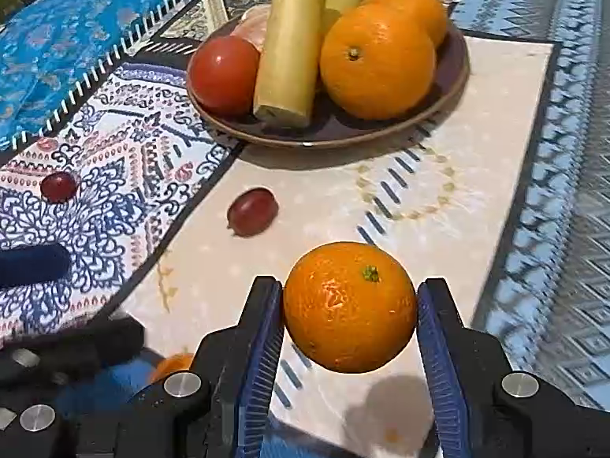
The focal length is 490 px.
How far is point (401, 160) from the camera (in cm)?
27.2
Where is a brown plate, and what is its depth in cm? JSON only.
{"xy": [359, 132], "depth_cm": 27.7}
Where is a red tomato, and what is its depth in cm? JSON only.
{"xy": [225, 74], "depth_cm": 27.4}
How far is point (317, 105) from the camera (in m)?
0.304
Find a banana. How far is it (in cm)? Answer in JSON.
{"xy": [293, 40], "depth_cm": 26.6}
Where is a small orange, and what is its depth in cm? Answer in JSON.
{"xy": [351, 305], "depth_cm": 10.9}
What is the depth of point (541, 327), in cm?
19.7
